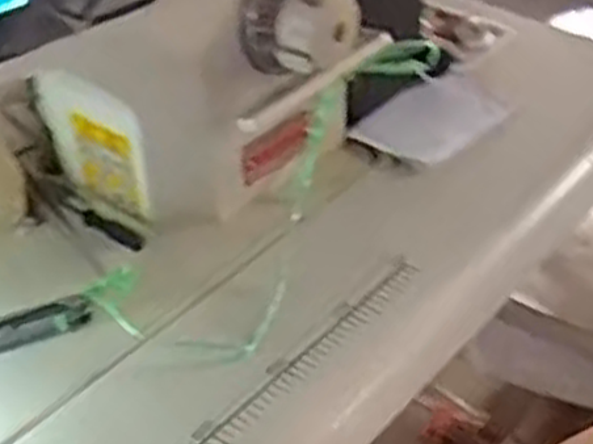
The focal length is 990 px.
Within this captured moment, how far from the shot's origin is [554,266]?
766mm

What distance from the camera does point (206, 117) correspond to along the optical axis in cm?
52.6

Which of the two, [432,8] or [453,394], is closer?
[432,8]

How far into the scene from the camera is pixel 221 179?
557 millimetres

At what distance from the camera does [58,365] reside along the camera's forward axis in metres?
0.48

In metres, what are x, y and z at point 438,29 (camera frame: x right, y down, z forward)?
(0.102, -0.137, 0.713)

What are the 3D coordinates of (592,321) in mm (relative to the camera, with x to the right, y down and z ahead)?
(229, 76, 746)

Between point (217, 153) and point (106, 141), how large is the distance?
0.06 m

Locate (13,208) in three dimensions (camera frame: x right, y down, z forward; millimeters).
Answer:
(-153, -7, 559)

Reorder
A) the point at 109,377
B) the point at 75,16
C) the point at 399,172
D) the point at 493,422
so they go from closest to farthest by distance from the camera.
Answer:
the point at 75,16
the point at 109,377
the point at 399,172
the point at 493,422

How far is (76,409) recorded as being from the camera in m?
0.46

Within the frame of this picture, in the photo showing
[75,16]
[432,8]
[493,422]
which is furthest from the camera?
[493,422]

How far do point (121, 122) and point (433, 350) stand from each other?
205mm

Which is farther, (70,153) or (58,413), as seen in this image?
(70,153)

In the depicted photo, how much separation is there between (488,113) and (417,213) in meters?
0.10

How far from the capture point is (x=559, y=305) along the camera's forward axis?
75.6 cm

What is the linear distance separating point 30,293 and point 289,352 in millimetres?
136

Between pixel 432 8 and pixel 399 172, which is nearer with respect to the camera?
pixel 399 172

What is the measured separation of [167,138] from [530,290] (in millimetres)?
362

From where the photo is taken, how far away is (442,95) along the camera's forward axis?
0.65m

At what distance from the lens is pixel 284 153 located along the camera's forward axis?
585 millimetres

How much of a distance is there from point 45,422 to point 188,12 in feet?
0.66

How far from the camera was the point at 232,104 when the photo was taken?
1.733 ft
